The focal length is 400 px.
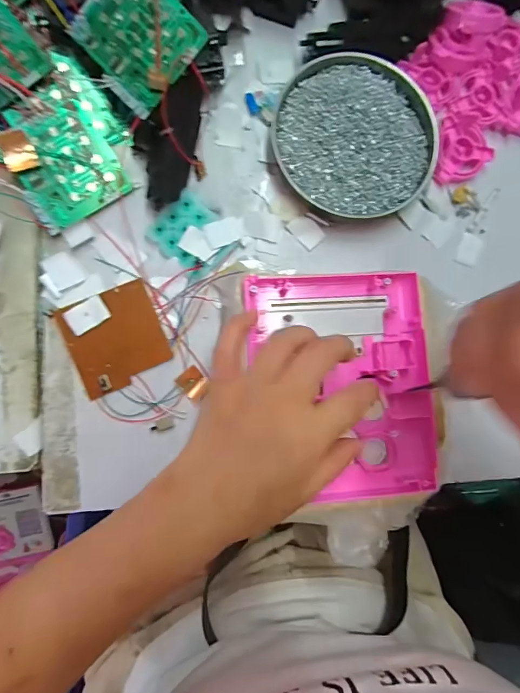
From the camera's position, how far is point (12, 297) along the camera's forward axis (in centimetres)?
30.0

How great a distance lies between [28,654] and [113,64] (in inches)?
14.59

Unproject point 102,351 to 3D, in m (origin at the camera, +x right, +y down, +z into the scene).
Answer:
(-0.123, 0.004, 0.310)

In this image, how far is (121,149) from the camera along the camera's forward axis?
1.022ft

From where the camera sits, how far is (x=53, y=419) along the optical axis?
1.004 feet

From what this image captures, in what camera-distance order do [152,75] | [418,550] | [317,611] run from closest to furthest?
[152,75] → [317,611] → [418,550]

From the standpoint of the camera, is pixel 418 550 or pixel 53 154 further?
pixel 418 550

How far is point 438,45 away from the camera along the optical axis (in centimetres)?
34.0

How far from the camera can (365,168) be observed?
1.073 ft

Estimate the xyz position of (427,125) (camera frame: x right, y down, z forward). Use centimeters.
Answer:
(14.2, -18.7, 33.7)

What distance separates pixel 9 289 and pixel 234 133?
8.64 inches

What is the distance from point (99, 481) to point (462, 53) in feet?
1.526

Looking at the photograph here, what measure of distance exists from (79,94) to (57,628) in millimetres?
354

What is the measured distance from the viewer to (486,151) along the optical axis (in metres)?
0.346

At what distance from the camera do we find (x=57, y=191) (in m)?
0.299

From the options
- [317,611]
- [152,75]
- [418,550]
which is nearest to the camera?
[152,75]

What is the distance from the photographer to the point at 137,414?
31.1 centimetres

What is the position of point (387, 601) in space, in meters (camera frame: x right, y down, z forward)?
(0.111, 0.222, 0.347)

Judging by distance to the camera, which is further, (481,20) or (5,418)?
(481,20)

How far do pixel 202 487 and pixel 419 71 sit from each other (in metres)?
0.378

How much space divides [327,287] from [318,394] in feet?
0.336

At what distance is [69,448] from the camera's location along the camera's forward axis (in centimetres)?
30.5

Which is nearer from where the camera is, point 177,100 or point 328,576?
point 177,100
